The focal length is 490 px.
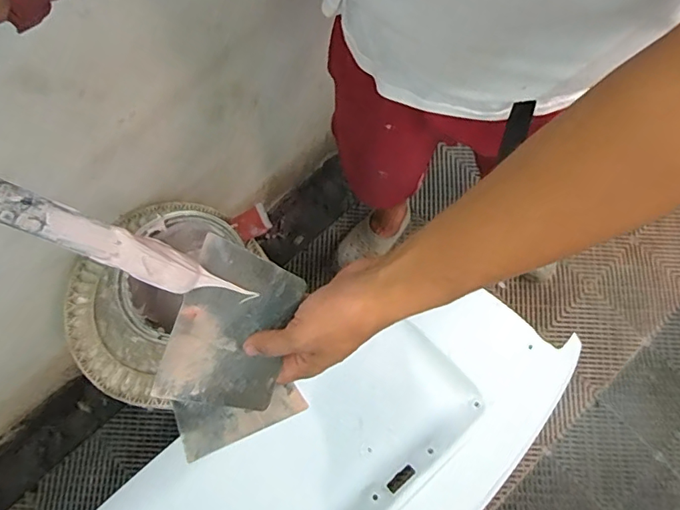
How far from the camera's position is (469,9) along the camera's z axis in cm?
31.4

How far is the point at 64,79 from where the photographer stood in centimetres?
49.0

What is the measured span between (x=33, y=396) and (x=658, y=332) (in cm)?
160.1

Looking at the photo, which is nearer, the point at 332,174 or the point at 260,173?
the point at 260,173

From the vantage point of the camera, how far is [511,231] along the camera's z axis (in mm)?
303

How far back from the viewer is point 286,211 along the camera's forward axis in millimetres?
1511

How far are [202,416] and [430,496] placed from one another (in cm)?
49.0

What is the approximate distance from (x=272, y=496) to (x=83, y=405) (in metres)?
0.878

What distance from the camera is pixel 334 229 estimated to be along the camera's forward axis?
1.343 meters

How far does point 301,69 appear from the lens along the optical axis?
86.8 cm

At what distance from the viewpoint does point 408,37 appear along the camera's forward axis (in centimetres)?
38.4

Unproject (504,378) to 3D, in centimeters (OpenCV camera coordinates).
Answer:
(28.8, 21.5, 86.5)

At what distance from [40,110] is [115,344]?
1.264 feet

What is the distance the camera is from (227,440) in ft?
1.486

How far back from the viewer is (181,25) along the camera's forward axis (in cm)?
56.5

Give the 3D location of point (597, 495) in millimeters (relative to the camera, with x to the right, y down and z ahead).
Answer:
(641, 600, 1242)

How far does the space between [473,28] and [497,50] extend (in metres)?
0.037

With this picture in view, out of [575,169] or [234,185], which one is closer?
[575,169]

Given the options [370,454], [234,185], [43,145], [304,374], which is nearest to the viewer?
[304,374]

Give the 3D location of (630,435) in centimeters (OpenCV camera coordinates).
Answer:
(74.8, 46.5, 128.5)

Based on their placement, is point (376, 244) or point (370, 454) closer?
point (370, 454)

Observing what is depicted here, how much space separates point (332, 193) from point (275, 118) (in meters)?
0.677

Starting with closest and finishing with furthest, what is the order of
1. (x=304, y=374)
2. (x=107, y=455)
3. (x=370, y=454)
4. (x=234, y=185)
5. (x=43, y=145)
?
(x=304, y=374)
(x=43, y=145)
(x=370, y=454)
(x=234, y=185)
(x=107, y=455)
